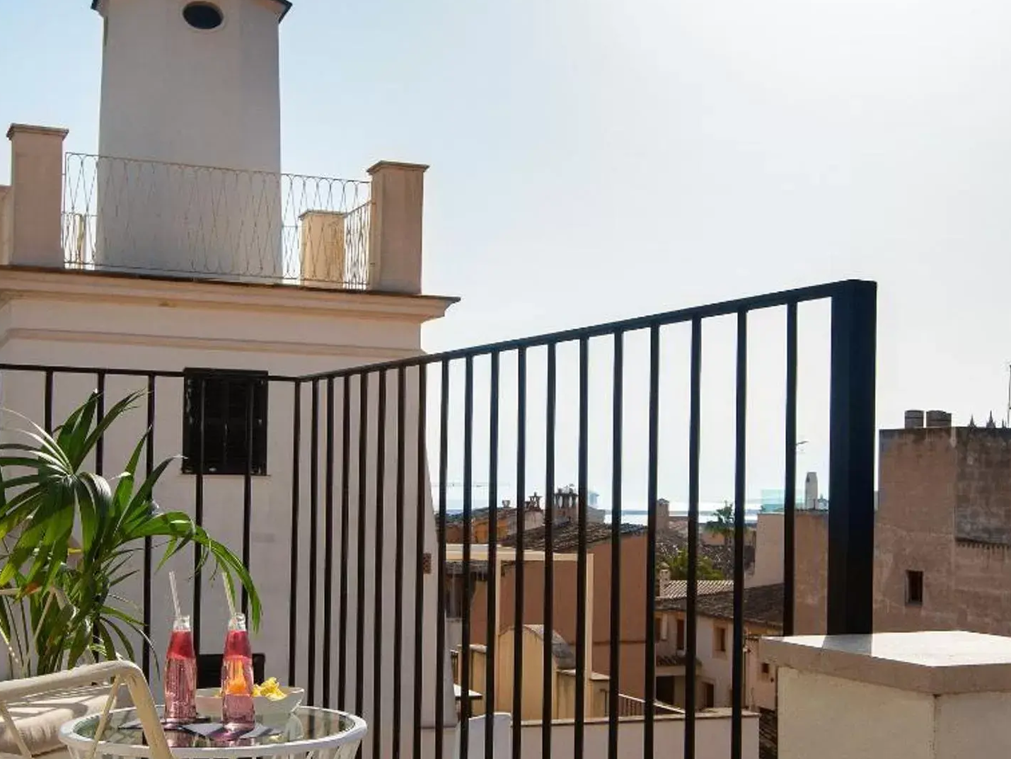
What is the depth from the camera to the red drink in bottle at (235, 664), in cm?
237.5
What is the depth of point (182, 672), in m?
2.338
